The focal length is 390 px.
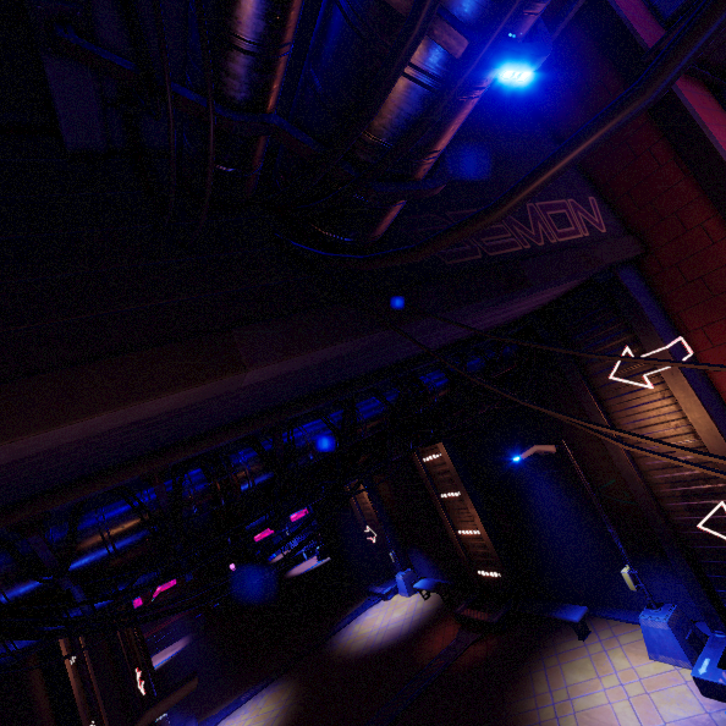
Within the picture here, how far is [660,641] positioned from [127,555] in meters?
12.5

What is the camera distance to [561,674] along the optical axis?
10897 millimetres

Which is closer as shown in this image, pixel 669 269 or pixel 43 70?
pixel 43 70

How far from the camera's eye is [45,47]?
3336mm

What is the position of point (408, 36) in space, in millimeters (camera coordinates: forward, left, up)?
(2636, -311, 2205)

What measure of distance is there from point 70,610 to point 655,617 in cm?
1294

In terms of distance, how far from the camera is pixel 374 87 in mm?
2996

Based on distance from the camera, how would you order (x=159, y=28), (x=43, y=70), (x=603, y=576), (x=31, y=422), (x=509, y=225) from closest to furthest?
(x=159, y=28), (x=31, y=422), (x=43, y=70), (x=509, y=225), (x=603, y=576)

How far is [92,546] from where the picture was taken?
6.09 metres

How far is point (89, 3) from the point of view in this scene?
3.30m

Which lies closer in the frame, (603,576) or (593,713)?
(593,713)

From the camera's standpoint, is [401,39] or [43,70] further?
[43,70]

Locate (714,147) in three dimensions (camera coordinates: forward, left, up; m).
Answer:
(7.58, -6.87, 4.22)

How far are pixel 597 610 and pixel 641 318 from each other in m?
9.85

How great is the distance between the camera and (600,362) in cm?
998

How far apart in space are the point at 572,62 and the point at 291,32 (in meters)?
9.25

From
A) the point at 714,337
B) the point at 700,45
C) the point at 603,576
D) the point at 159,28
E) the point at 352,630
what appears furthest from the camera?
the point at 352,630

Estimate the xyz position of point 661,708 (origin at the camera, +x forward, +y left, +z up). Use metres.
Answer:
(8.69, -6.70, -7.73)

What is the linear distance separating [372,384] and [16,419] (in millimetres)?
5725

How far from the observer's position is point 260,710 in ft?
53.5

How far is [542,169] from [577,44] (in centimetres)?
1037

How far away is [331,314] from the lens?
183 inches

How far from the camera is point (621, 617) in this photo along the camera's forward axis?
38.5 feet
